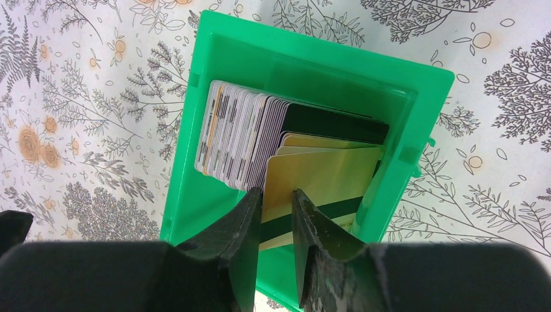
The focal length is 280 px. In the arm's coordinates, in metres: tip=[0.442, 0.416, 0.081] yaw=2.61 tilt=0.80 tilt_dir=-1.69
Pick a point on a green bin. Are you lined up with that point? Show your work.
Green bin: at (368, 71)
Where the gripper would land if lowered straight down: (276, 193)
Gap right in the image ≈ 0.045 m
Gap up in the image ≈ 0.059 m
Image right, in the arm's axes = (cos(yaw), sin(yaw)) = (cos(2.61), sin(2.61)) = (-0.862, 0.507)
Image up, in the arm's axes = (-sin(yaw), cos(yaw)) = (-0.507, -0.862)
Move = gap right · image right + gap up · image up = 0.045 · (-0.862, 0.507) + 0.059 · (-0.507, -0.862) = (-0.069, -0.028) m
Target = tip + move = (0.442, 0.416) + (-0.069, -0.028) = (0.373, 0.388) m
Length of the move = √((-0.069)² + (-0.028)²) = 0.074 m
Lined up (within 0.02 m)? 0.074 ≥ 0.02, so no
